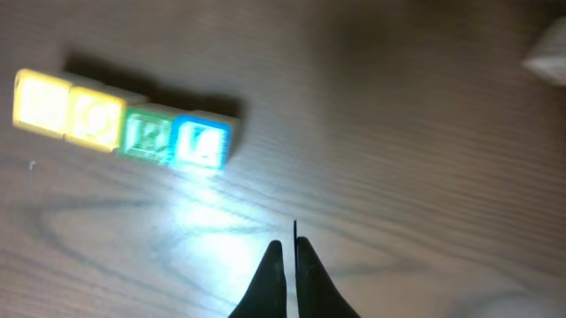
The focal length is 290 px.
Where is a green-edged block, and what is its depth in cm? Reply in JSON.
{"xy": [146, 124], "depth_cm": 15.8}
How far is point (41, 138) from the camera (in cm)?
19.3
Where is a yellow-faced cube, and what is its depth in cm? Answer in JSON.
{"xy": [97, 109], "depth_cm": 15.7}
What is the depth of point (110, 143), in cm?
16.2
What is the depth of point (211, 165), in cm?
16.3
